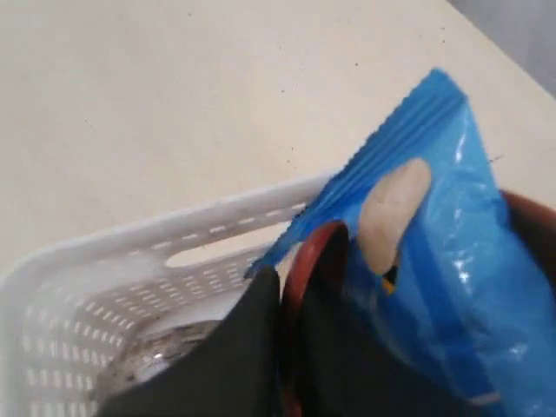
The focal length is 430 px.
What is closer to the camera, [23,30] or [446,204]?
[446,204]

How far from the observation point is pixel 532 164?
23.9 centimetres

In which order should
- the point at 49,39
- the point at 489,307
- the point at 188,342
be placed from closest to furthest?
the point at 489,307 → the point at 188,342 → the point at 49,39

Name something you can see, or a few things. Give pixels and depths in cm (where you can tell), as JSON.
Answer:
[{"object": "blue snack packet", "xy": [433, 217], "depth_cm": 10.0}, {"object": "round reddish-brown plate", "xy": [301, 252]}]

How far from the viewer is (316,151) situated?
240mm

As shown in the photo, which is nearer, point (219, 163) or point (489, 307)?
point (489, 307)

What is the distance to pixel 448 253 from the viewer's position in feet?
0.319

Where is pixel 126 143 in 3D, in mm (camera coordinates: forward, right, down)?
(242, -85, -27)

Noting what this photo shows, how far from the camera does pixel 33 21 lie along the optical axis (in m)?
0.275

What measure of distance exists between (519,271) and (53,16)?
29.7 cm

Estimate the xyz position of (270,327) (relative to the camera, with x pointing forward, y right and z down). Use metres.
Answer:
(0.084, -0.001, 0.027)

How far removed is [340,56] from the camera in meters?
0.265

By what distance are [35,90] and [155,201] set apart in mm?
104

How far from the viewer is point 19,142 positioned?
0.242 m

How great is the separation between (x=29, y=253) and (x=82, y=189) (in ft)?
0.131

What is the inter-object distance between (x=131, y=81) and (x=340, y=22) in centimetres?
13.5

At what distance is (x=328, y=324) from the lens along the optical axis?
8.5 centimetres

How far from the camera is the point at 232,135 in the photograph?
0.801ft
